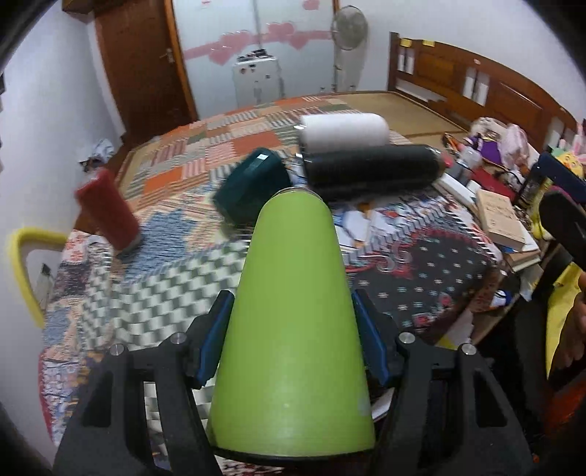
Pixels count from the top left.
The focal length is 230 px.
Find the real distance, not the image one, between the point at column 163, row 306 and the point at column 414, row 159. Around 35cm.
Estimate how far the point at column 317, row 329 lies from the point at column 300, row 46 in the physical scene. The distance is about 233cm.
What's the distance to the point at column 163, row 306 from the camera position? The depth is 21cm.
camera to the point at column 335, row 208 distance pls I'd estimate 28cm.
